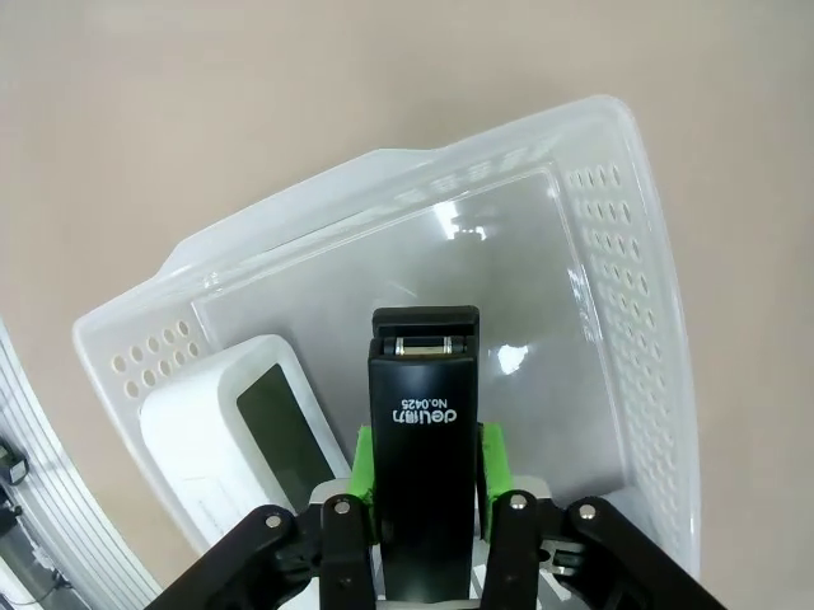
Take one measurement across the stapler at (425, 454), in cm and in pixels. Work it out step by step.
Real size ≈ 2.7 cm
Edges: (374, 454), (476, 454)
Apparent size = 476 - 374 = 102 px
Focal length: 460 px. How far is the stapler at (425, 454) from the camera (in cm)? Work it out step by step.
Distance = focal length · real size / apparent size = 460 · 2.7 / 102 = 12.2 cm
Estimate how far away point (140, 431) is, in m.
0.168
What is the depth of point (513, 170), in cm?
18.8
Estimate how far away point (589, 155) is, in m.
0.143
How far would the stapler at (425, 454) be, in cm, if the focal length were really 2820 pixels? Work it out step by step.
Distance = focal length · real size / apparent size = 2820 · 2.7 / 102 = 74.6 cm
